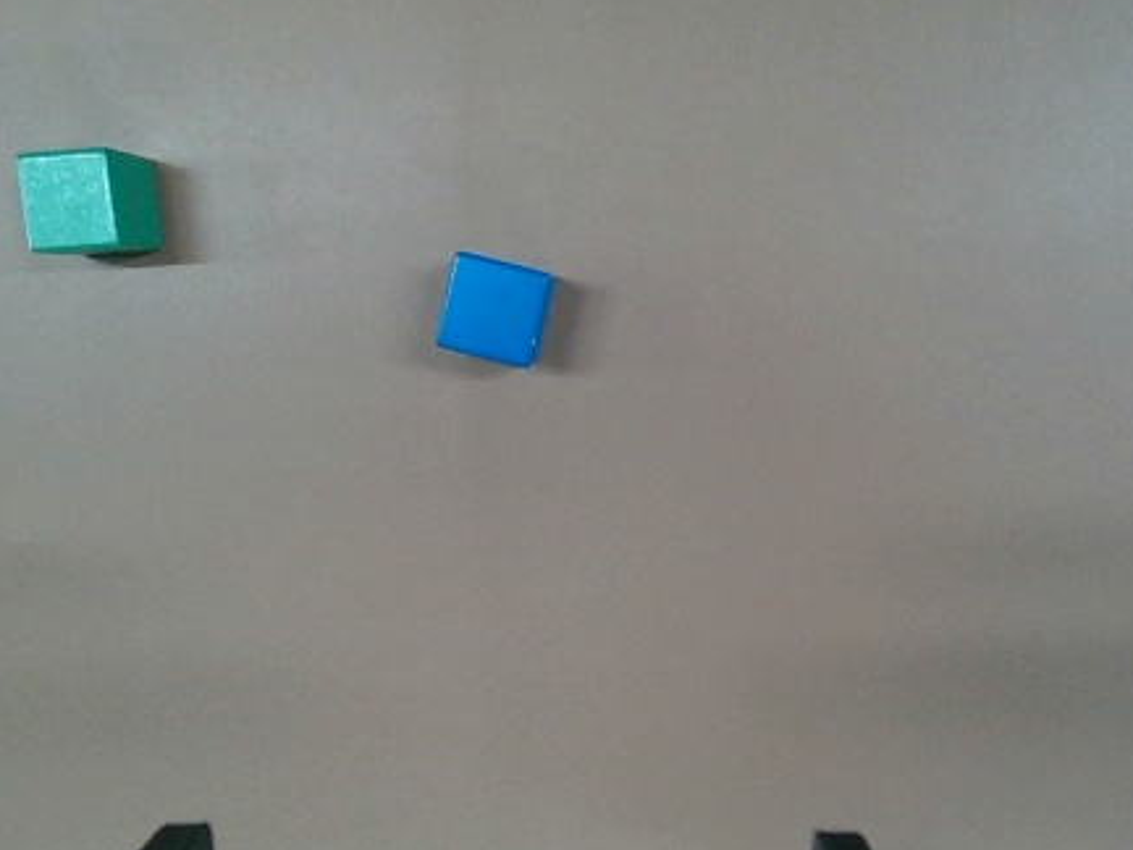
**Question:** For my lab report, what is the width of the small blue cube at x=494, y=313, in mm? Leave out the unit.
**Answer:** 50

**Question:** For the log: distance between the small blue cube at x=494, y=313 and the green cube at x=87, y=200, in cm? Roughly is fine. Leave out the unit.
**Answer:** 22

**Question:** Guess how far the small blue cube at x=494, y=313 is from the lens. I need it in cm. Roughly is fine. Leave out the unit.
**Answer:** 51

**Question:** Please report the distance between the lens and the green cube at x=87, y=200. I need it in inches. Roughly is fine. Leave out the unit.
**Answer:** 20

